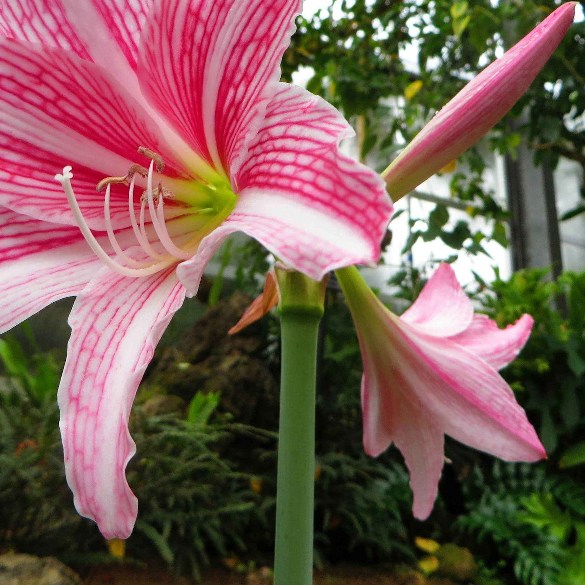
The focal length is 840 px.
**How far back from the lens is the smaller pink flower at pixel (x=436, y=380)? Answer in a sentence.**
The depth of the smaller pink flower at pixel (x=436, y=380) is 25.3 centimeters.

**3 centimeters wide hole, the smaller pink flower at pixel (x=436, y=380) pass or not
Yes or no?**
no

